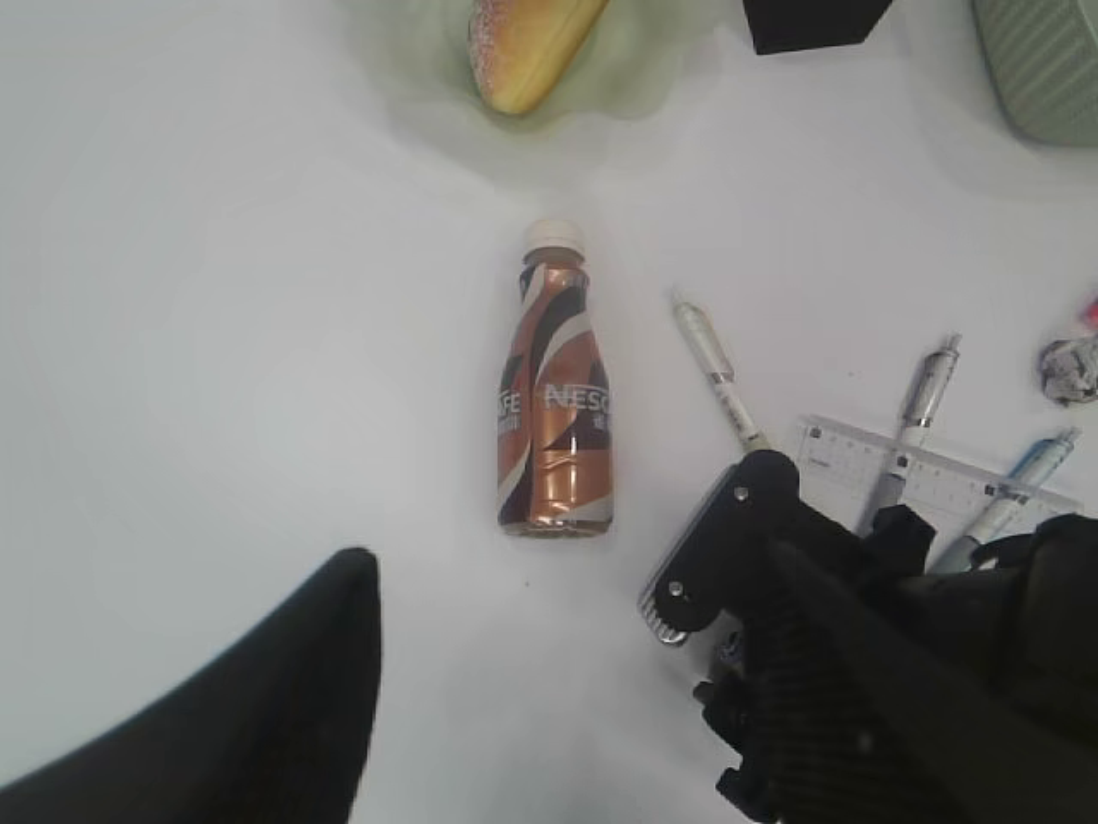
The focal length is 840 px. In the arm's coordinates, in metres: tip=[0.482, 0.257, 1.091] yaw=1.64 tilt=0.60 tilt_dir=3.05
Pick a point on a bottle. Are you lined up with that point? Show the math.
Bottle: at (555, 390)
Where the gripper would land if it went straight down: (487, 581)
Gap right in the picture: about 0.028 m
Gap up in the picture: about 0.090 m
Picture right, in the arm's axes = (cos(yaw), sin(yaw)) = (cos(1.64), sin(1.64)) = (-0.069, 0.998)
Picture up, in the arm's axes = (-sin(yaw), cos(yaw)) = (-0.998, -0.069)
Move = gap right * picture right + gap up * picture up = 0.028 * (-0.069, 0.998) + 0.090 * (-0.998, -0.069) = (-0.092, 0.022) m
New position = tip + move = (0.482, 0.257) + (-0.092, 0.022) = (0.390, 0.279) m
Distance to move = sqrt((-0.092)^2 + 0.022^2) = 0.095 m
Lined up (within 0.02 m)? 0.095 >= 0.02, so no
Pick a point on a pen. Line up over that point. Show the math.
Pen: at (1047, 455)
Where the gripper would land if it went straight down: (487, 581)
Gap right in the picture: about 0.310 m
Gap up in the picture: about 0.071 m
Picture right, in the arm's axes = (cos(yaw), sin(yaw)) = (cos(1.64), sin(1.64)) = (-0.069, 0.998)
Picture up, in the arm's axes = (-sin(yaw), cos(yaw)) = (-0.998, -0.069)
Move = gap right * picture right + gap up * picture up = 0.310 * (-0.069, 0.998) + 0.071 * (-0.998, -0.069) = (-0.092, 0.304) m
New position = tip + move = (0.482, 0.257) + (-0.092, 0.304) = (0.390, 0.561) m
Distance to move = sqrt((-0.092)^2 + 0.304^2) = 0.318 m
Already lined up (within 0.02 m)? 0.318 >= 0.02, so no
